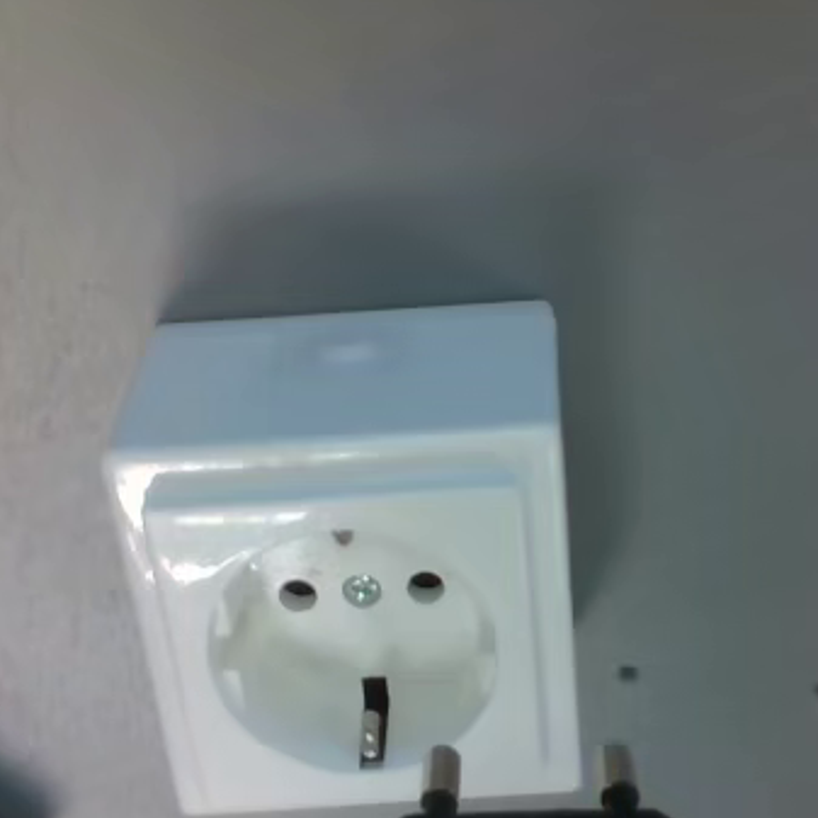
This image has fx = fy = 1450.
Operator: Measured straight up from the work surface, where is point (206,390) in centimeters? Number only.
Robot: 2.6
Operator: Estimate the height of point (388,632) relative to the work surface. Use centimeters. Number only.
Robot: 3.3
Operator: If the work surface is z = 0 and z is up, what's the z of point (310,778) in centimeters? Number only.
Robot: 5.0
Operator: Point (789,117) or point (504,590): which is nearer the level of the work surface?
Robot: point (789,117)
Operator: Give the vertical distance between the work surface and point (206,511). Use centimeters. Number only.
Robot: 4.9
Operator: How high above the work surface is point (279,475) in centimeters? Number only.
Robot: 4.6
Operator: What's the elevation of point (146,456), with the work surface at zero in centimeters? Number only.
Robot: 4.5
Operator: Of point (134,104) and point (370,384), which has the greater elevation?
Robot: point (370,384)
